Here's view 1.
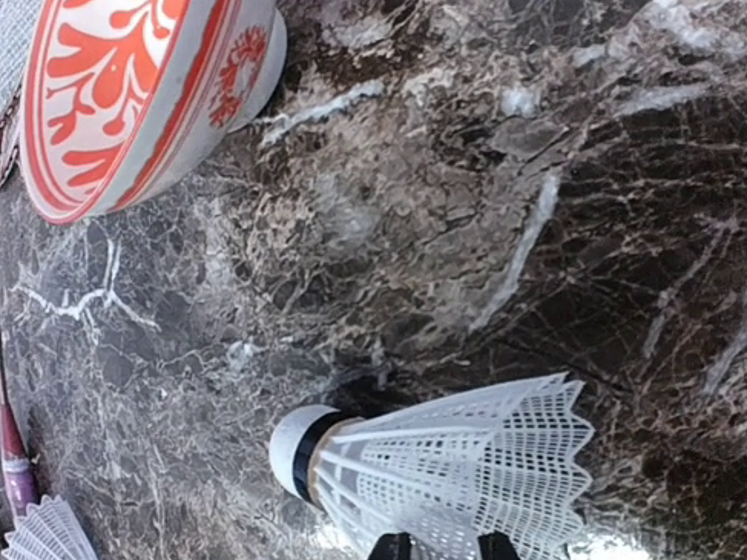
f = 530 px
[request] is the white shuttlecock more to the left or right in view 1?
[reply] left
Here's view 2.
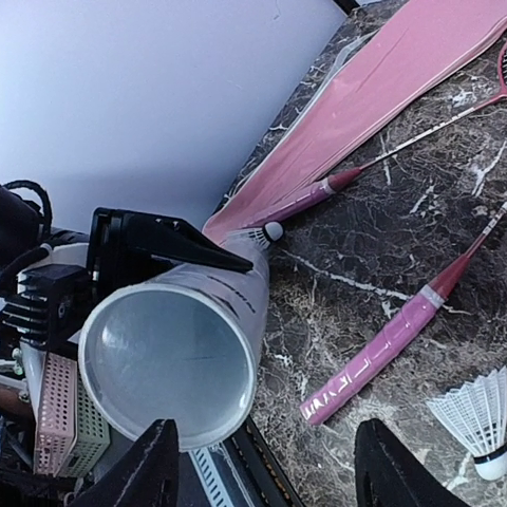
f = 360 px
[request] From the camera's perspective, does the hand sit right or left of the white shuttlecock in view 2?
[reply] left
